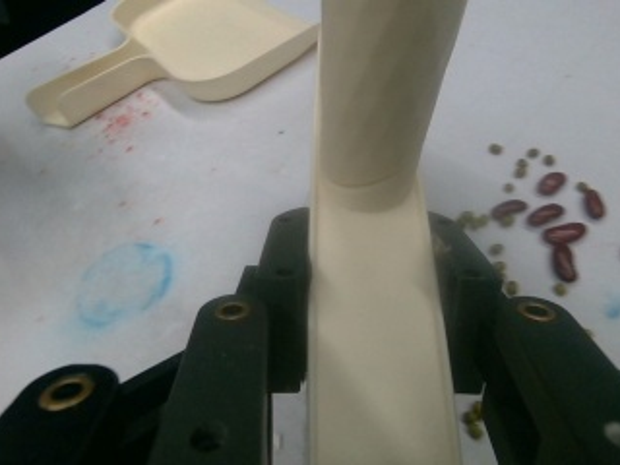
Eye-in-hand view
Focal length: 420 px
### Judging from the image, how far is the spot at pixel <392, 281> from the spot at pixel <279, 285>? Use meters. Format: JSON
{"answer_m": 0.024}

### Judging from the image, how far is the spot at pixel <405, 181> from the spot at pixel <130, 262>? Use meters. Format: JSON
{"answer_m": 0.159}

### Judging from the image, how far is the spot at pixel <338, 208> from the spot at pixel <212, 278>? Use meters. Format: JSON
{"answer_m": 0.111}

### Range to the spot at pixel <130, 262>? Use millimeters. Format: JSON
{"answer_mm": 212}

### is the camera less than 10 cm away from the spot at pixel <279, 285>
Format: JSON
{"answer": true}

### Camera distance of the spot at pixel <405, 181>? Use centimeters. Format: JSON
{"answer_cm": 10.3}

